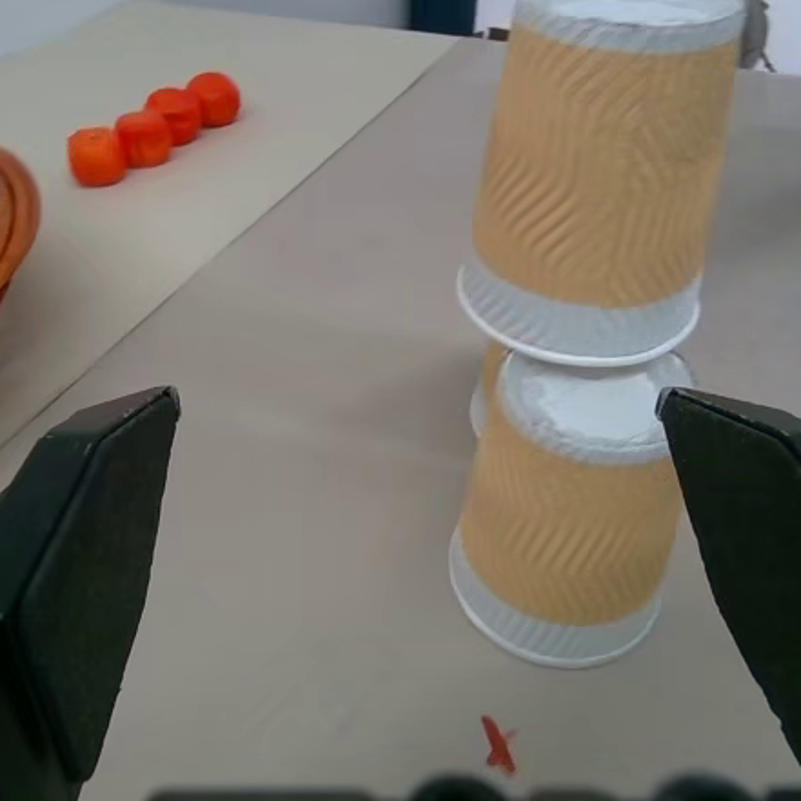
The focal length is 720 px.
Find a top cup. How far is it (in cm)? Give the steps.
Position in the image: (596, 202)
Edges: (489, 148), (716, 186)
Span in the image = √((716 - 489)² + (186 - 148)²) = 230 px
True span ≈ 5.2 cm
Distance from the camera = focal length · true span / span in the image = 720 · 5.2 / 230 = 16.3 cm
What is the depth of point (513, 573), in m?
0.20
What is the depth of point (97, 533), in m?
0.07
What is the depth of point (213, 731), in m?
0.20
